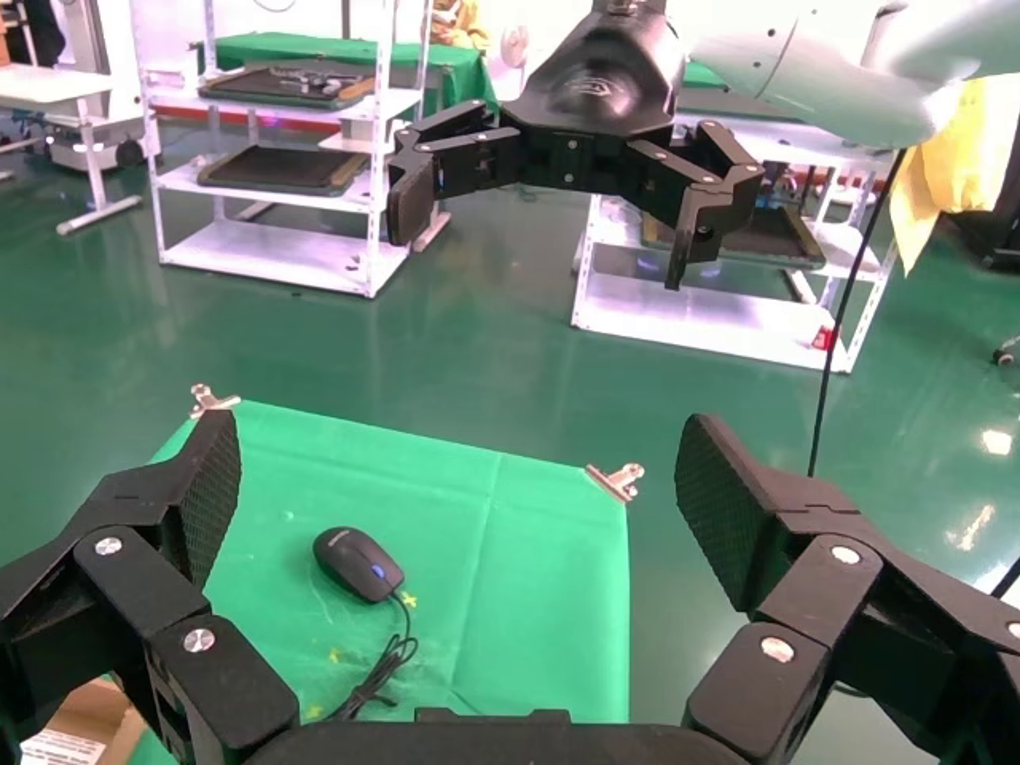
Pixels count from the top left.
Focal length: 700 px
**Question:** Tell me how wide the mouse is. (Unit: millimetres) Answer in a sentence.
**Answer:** Side to side, the width of the mouse is about 56 mm.

